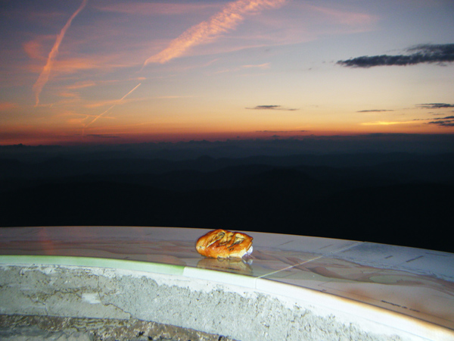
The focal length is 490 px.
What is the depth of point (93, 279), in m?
1.245
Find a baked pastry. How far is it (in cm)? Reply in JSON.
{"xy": [224, 244], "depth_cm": 122.9}
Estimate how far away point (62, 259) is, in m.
1.250
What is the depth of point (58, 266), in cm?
125.4
